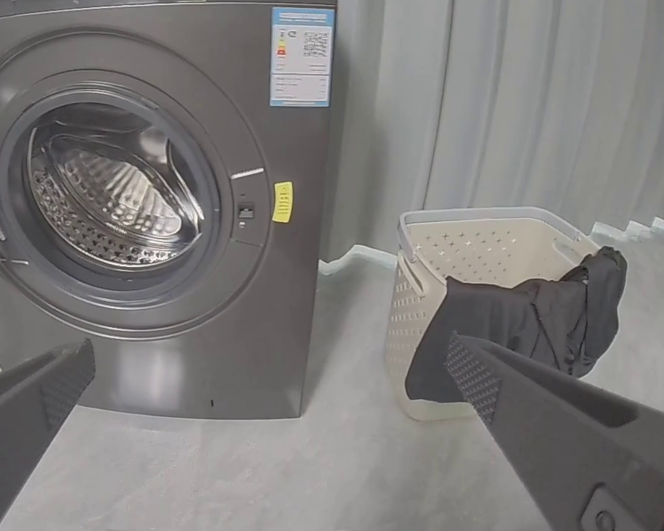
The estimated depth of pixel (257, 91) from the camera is 38 centimetres.
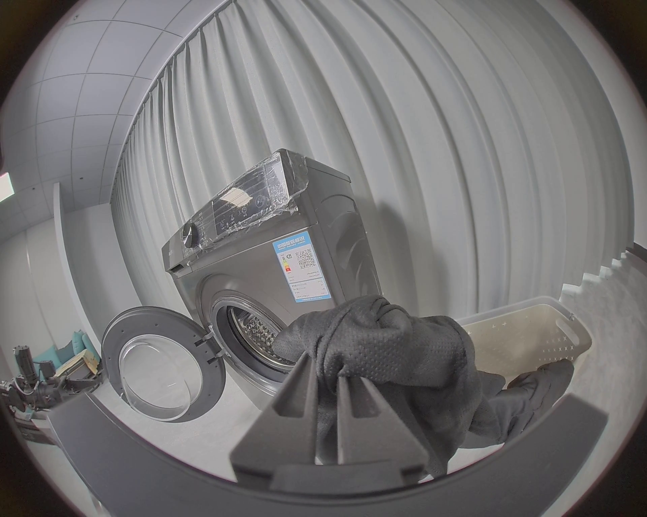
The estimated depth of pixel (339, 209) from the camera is 40 centimetres.
